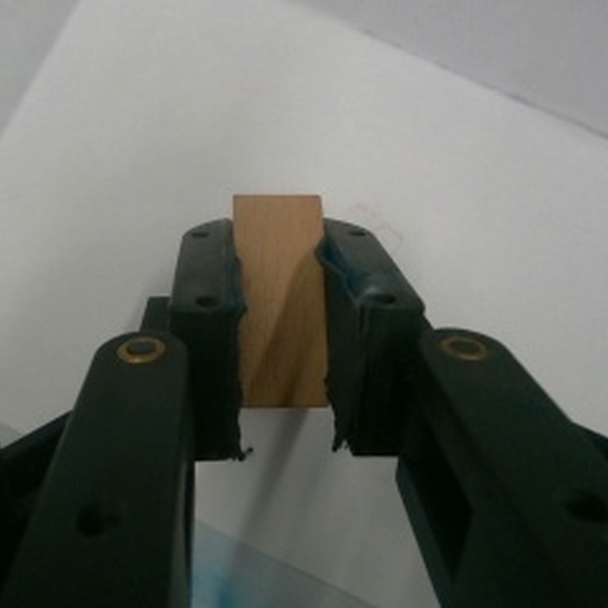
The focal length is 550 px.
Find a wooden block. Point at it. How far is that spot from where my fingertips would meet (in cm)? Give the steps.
Where the fingertips would meet: at (270, 280), depth ≈ 10.8 cm
Wooden block: at (277, 221), depth ≈ 10.2 cm
Ahead = object depth - fingertip depth = 10.2 - 10.8 = -0.6 cm
Right of the fingertips ≈ 0.1 cm
Down from the fingertips ≈ -1.1 cm
Distance = √(ahead² + right² + down²) = √((-0.6)² + 0.1² + (-1.1)²) = 1.3 cm
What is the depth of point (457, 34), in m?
0.124
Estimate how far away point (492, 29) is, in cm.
12.4
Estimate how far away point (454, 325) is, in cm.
11.4
